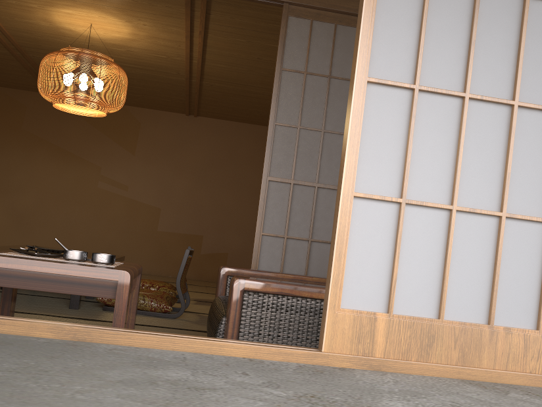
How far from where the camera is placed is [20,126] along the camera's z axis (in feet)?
28.3

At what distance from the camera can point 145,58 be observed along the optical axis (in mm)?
6355

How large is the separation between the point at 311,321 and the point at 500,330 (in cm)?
62

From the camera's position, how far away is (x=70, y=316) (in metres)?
3.94

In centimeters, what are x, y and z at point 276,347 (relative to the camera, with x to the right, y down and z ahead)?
(1, 34, 138)

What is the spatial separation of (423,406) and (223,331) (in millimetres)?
988

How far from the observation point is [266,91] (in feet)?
23.4

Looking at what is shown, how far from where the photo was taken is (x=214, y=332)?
2.03 m

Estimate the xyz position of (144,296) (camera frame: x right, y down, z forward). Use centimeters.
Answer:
(-98, 72, 447)

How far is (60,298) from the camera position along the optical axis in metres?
4.78

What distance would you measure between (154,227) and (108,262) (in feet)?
22.4

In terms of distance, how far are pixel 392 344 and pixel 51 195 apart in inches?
317

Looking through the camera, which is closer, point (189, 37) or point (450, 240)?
point (450, 240)

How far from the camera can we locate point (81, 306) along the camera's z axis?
4488 millimetres

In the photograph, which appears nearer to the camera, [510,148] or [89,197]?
[510,148]

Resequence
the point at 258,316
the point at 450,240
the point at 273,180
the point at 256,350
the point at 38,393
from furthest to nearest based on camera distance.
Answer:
the point at 273,180 > the point at 258,316 > the point at 450,240 > the point at 256,350 > the point at 38,393

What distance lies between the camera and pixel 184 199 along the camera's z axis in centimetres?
890

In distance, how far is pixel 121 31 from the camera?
559 cm

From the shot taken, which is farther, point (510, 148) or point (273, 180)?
point (273, 180)

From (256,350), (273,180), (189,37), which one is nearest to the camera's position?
(256,350)

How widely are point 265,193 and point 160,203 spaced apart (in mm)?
5997

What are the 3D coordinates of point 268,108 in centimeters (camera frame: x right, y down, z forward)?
(-3, -128, 795)

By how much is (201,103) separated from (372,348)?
7029 millimetres
